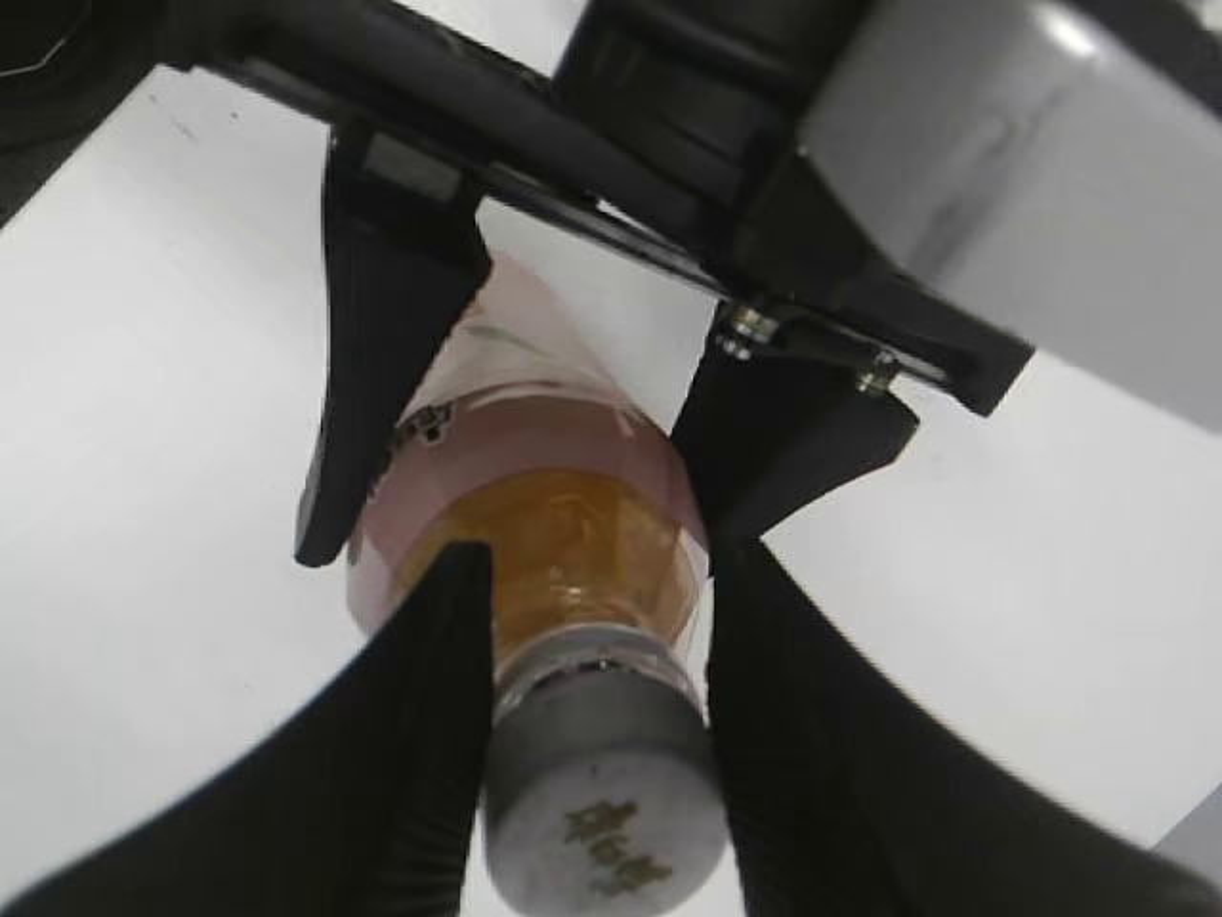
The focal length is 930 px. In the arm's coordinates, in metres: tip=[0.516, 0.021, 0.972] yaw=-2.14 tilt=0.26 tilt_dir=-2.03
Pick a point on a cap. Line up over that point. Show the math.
Cap: pixel (602, 812)
Spot straight below the gripper: (606, 621)
Gap right in the image ≈ -0.008 m
Gap up in the image ≈ -0.005 m
Image right, in the arm's axes = (cos(yaw), sin(yaw)) = (cos(-2.14), sin(-2.14)) = (-0.539, -0.842)
Image up, in the arm's axes = (-sin(yaw), cos(yaw)) = (0.842, -0.539)
Move = gap right × image right + gap up × image up = -0.008 × (-0.539, -0.842) + (-0.005) × (0.842, -0.539) = (0.000, 0.009) m
New position = tip + move = (0.516, 0.021) + (0.000, 0.009) = (0.516, 0.030) m
Length of the move = √(0.000² + 0.009²) = 0.009 m
Lined up already (within 0.02 m)? 0.009 < 0.02, so yes
